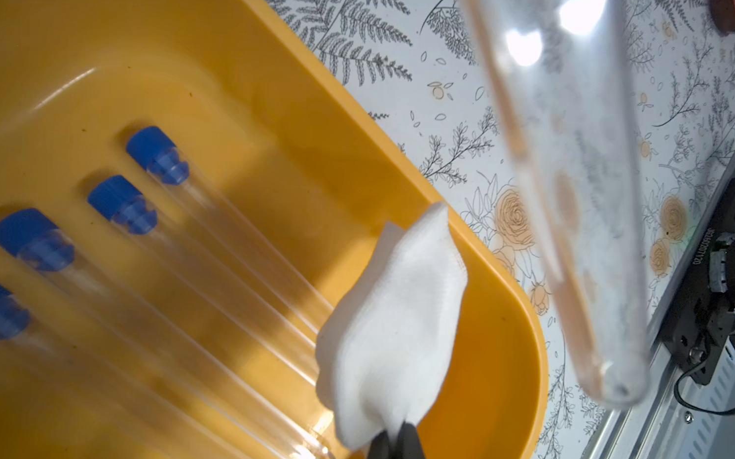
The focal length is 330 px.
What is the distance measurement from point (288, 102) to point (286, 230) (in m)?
0.06

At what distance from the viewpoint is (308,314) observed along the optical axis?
6.48 inches

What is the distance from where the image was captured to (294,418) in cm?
15.7

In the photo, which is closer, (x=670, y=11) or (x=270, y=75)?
(x=270, y=75)

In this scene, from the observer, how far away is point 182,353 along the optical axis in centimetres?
14.5

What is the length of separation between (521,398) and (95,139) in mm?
206

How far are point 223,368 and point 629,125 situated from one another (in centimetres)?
33.5

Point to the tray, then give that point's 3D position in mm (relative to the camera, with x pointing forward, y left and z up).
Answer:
[501, 417], at (143, -61, -80)

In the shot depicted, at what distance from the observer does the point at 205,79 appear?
0.519 ft

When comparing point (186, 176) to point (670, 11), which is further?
point (670, 11)

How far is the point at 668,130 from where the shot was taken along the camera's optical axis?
287 mm

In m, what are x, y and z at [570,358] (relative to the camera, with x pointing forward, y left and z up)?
(0.225, -0.146, -0.087)

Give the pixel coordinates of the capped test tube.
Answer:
[572, 187]

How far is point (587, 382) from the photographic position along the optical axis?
0.23 meters

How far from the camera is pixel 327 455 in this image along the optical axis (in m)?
0.16

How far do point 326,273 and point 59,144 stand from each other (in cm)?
11.6

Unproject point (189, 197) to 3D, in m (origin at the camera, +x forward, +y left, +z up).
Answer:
(0.152, 0.077, 0.013)

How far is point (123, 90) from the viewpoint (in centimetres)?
15.0

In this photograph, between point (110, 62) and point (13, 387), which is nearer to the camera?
point (13, 387)

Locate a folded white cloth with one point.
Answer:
(387, 325)
